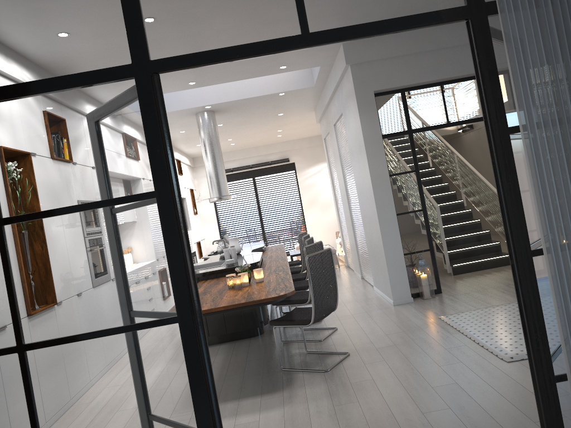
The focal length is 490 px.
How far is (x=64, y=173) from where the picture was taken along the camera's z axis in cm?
200

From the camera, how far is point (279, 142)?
14.5 metres

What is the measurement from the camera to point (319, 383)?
13.2ft

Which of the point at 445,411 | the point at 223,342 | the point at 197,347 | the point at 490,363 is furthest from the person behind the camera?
the point at 223,342

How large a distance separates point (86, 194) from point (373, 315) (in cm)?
455

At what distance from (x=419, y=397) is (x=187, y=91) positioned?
6.26m

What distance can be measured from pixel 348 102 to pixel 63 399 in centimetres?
556

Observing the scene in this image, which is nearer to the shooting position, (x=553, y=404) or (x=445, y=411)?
(x=553, y=404)

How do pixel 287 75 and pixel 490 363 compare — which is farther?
pixel 287 75

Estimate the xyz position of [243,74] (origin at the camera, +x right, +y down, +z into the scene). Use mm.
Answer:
(-575, -1732, 6754)

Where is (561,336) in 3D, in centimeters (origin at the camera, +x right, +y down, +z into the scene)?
(98, 48, 177)

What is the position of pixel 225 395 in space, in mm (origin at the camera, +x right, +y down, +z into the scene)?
(-502, 1630, 4143)

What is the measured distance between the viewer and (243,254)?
7248 mm

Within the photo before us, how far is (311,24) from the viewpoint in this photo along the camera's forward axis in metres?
2.03

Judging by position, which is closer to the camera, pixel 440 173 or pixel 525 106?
pixel 525 106

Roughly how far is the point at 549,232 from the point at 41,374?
2.02m

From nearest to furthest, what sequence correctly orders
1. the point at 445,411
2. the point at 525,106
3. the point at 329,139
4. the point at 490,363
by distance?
the point at 525,106
the point at 445,411
the point at 490,363
the point at 329,139

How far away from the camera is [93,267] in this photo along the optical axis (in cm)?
199

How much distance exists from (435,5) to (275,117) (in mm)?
8518

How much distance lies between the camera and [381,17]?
2.03m

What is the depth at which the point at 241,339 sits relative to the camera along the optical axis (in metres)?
5.88

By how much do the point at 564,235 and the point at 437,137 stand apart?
8.30 meters

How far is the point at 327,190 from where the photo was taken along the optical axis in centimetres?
1459
